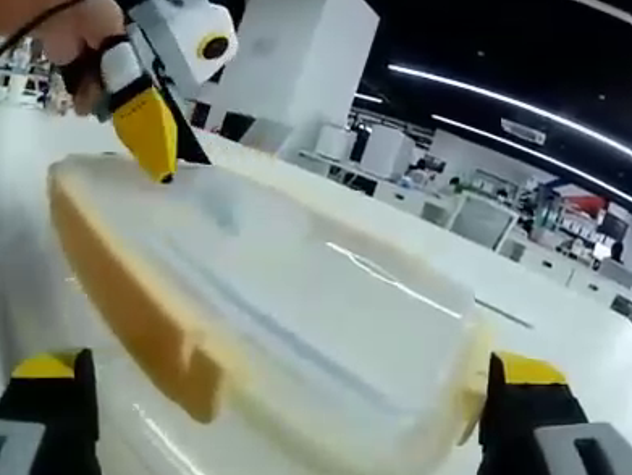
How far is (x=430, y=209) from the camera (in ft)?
7.63

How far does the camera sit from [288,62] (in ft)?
9.28

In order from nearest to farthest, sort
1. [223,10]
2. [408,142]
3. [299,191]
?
[223,10] → [299,191] → [408,142]

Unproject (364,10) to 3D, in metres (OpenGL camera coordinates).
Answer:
(0.574, 2.420, -3.063)

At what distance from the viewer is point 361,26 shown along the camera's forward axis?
123.33 inches

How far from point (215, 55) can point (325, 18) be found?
10.159 feet

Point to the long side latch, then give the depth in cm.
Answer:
(131, 293), 7.8 cm

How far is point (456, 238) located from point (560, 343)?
59.9 centimetres

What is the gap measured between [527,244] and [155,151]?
248.2cm

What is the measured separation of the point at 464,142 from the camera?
17.458 feet

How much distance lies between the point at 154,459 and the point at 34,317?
3.88 inches

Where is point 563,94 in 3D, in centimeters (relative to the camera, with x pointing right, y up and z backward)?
(312.7, 166.2, -313.6)

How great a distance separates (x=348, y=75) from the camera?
3.30 m

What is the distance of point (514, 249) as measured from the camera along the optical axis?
6.724 ft

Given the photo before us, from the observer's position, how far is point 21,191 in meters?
0.24

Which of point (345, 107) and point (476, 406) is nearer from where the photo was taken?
point (476, 406)

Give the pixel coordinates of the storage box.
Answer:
(269, 317)

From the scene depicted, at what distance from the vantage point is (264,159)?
1180mm

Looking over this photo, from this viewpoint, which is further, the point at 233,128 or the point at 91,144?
the point at 233,128
